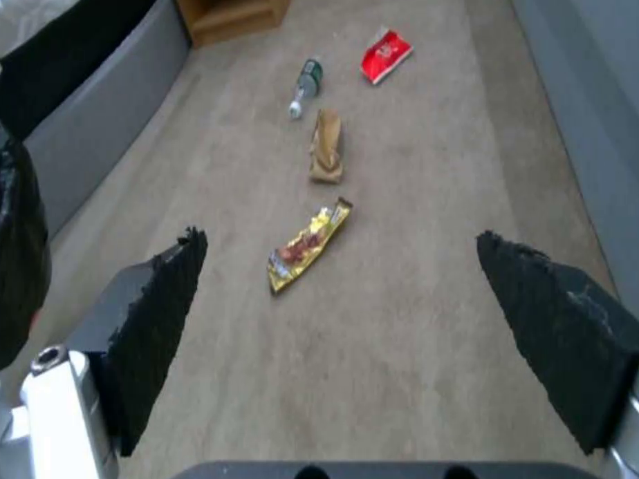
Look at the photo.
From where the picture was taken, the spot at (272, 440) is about 0.481 m away.
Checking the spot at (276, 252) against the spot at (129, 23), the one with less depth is the spot at (276, 252).
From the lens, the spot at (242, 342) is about 0.584 m away.
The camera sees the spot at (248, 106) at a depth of 1.041 m.
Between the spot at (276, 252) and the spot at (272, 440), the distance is 0.263 m.
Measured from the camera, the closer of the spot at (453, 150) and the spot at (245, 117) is the spot at (453, 150).
